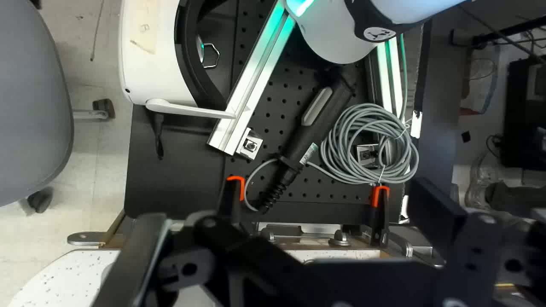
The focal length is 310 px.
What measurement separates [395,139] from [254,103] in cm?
23.5

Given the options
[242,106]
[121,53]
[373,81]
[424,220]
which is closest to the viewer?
[424,220]

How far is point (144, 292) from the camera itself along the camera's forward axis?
0.08 metres

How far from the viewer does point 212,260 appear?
0.356ft

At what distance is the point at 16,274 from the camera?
3.436 feet

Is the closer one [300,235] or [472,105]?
[300,235]

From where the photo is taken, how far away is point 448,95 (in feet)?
2.01

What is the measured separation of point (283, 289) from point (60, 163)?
76.3 centimetres

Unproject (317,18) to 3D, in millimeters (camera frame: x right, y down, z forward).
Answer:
(59, -179, 413)

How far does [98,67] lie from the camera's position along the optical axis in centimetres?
107.4

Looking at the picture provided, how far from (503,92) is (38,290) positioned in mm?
1877

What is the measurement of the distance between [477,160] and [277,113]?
1384 mm

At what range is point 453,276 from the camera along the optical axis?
7.9 centimetres

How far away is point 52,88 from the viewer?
66.2 centimetres

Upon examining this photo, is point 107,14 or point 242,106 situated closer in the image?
point 242,106

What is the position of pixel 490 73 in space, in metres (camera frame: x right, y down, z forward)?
(0.773, -0.285, 1.113)

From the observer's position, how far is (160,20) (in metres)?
0.32

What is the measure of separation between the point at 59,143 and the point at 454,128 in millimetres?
823

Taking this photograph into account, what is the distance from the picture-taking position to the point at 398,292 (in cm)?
8.4

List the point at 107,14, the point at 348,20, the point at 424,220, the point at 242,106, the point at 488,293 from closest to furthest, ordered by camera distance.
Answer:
the point at 488,293 → the point at 424,220 → the point at 348,20 → the point at 242,106 → the point at 107,14

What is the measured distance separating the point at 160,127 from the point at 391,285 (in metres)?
0.35

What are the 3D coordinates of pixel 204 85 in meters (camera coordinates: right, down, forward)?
(-0.073, -0.074, 0.337)

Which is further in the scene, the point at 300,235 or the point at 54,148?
the point at 300,235
